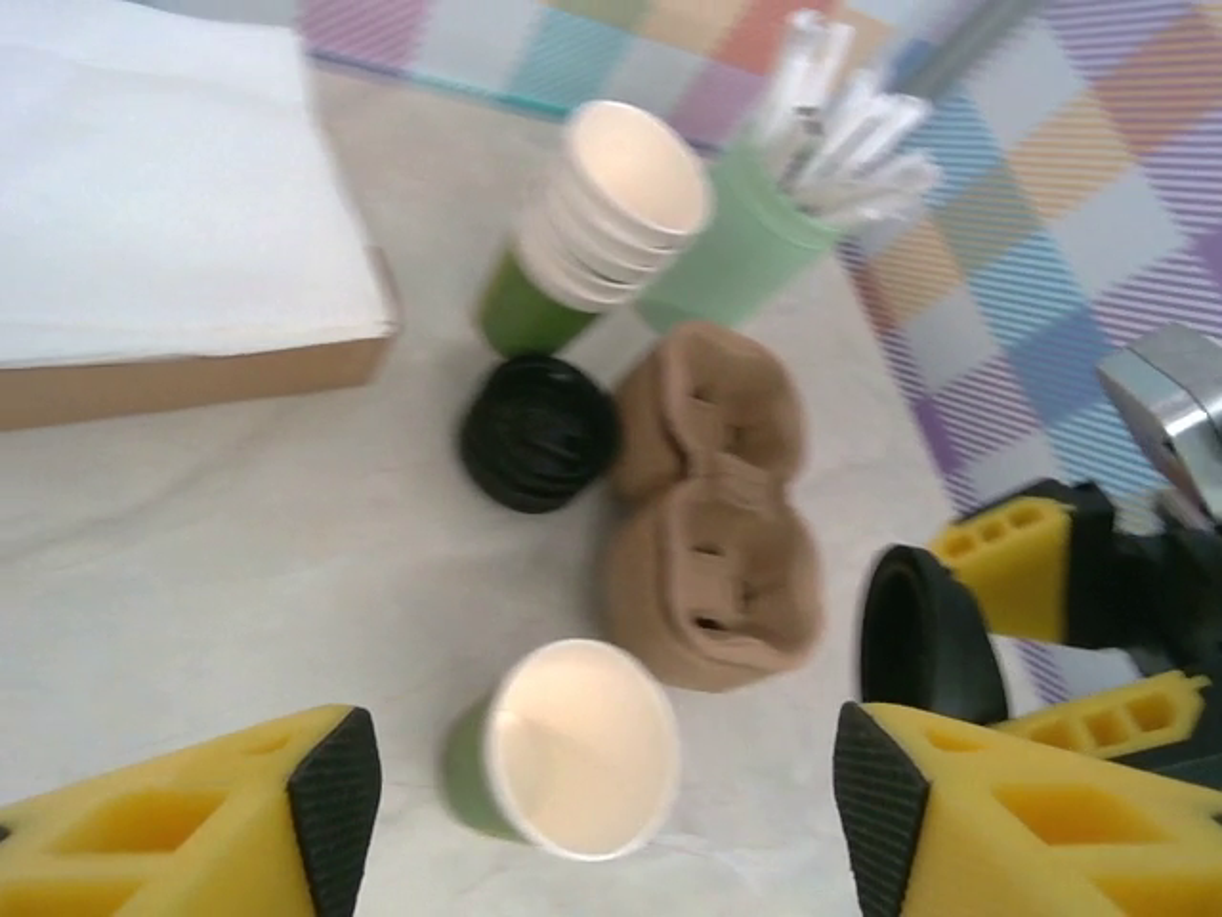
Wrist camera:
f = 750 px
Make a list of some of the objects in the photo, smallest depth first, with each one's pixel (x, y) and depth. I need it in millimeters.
cardboard box: [31, 396]; 329 mm
green paper cup: [575, 753]; 349 mm
white paper sheet: [168, 186]; 373 mm
brown cardboard cup carrier: [713, 583]; 445 mm
white plastic stirrer: [804, 33]; 472 mm
white plastic stirrer: [821, 73]; 507 mm
light green container: [757, 241]; 520 mm
white plastic stirrer: [907, 111]; 528 mm
white plastic stirrer: [863, 85]; 532 mm
white plastic stirrer: [856, 127]; 537 mm

